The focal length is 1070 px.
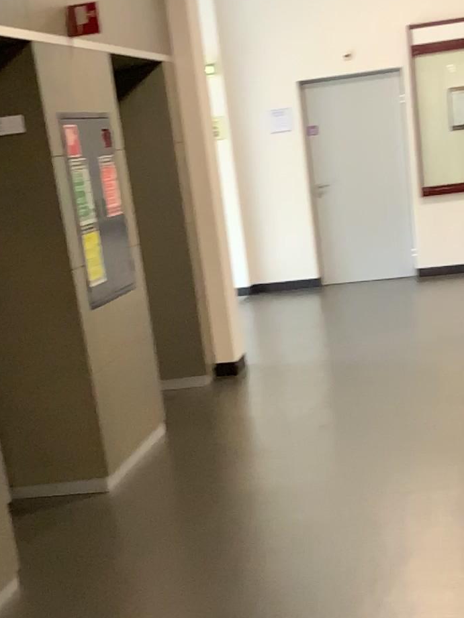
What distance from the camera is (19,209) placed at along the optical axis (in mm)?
5002

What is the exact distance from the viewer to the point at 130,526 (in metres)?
4.57

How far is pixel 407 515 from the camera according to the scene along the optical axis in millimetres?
4292

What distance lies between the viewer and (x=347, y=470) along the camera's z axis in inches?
194
